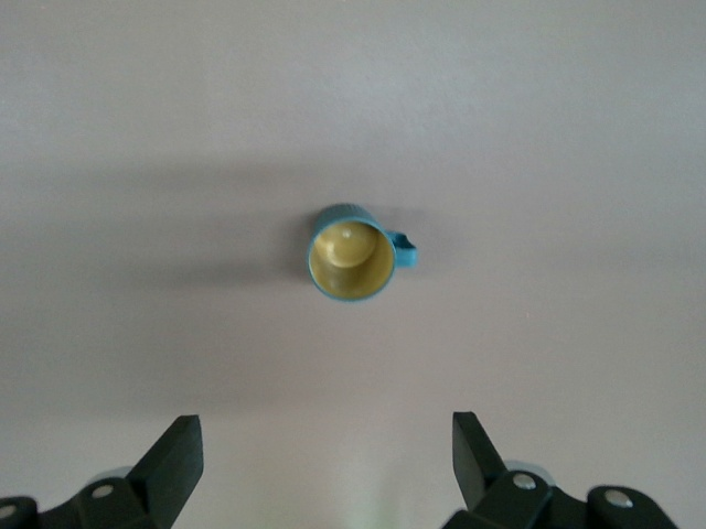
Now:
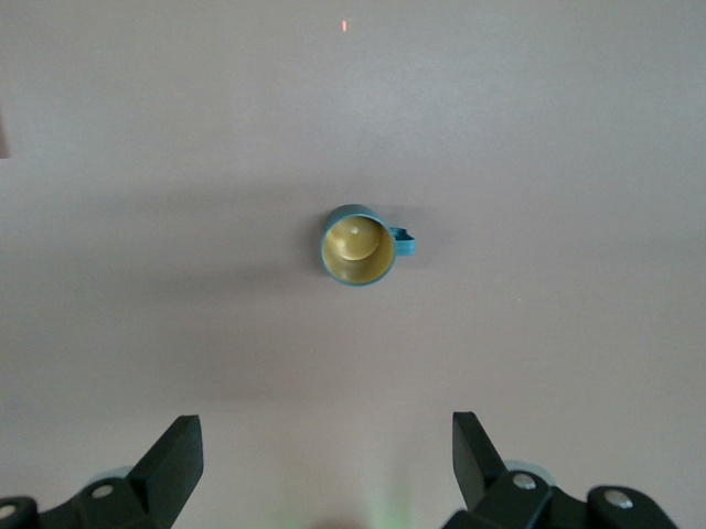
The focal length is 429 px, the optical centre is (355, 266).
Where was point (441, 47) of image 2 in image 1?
[455, 25]
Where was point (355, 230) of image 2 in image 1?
[347, 234]
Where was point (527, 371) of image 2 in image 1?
[531, 392]
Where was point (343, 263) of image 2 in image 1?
[332, 271]
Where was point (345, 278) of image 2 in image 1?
[334, 288]
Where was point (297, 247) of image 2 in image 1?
[280, 250]
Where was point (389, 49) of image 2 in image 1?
[395, 23]
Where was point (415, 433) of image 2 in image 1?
[406, 455]
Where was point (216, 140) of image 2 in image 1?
[188, 123]
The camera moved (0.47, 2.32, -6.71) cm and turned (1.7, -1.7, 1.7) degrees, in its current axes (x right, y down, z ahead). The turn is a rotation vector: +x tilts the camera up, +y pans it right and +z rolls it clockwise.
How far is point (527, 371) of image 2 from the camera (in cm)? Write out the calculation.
Same point in image 1: (531, 392)
Lens distortion: small
Corrected for the turn = (531, 392) rotated by (-1.7, 1.7, -1.7) degrees = (552, 402)
Parallax in y = 402 - 371 = 31 px
Pixels from centre = 402 - 266 = 136 px
Depth = (focal length * move down - pixels from centre * move ahead) / parallax = (429 * 2.32 - 136 * (-6.71)) / 31 = (995.28 - (-912.56)) / 31 = 1907.84 / 31 = 61.5 cm
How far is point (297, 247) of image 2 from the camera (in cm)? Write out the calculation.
Same point in image 1: (280, 250)
Lens distortion: small
Corrected for the turn = (280, 250) rotated by (-1.7, 1.7, -1.7) degrees = (293, 265)
Parallax in y = 265 - 247 = 18 px
Pixels from centre = 265 - 266 = -1 px
Depth = (focal length * move down - pixels from centre * move ahead) / parallax = (429 * 2.32 - (-1) * (-6.71)) / 18 = (995.28 - 6.71) / 18 = 988.57 / 18 = 54.9 cm
